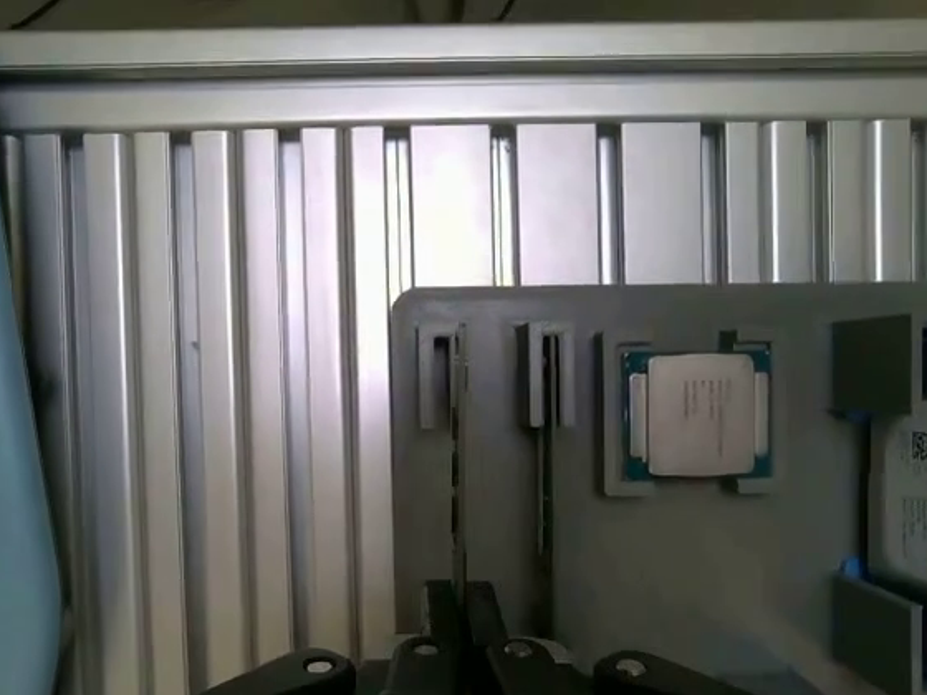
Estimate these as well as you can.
For the square silver processor chip at pixel x=701, y=393, the width is 4 cm.
